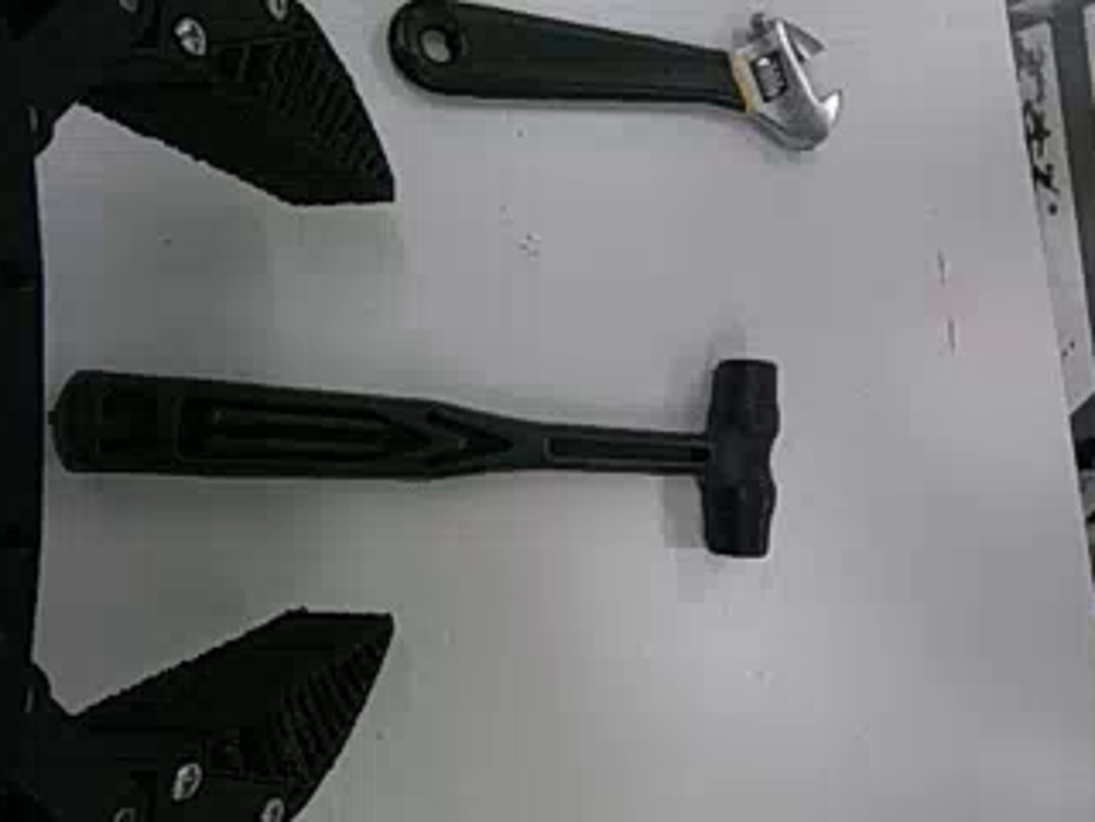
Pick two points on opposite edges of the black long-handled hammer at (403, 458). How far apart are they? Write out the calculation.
True size ≈ 19.4 cm
Edge pixels: (63, 458), (768, 458)
Size in pixels = 768 - 63 = 705 px
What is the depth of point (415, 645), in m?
0.20
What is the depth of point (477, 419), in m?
0.20
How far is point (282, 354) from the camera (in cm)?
18.0
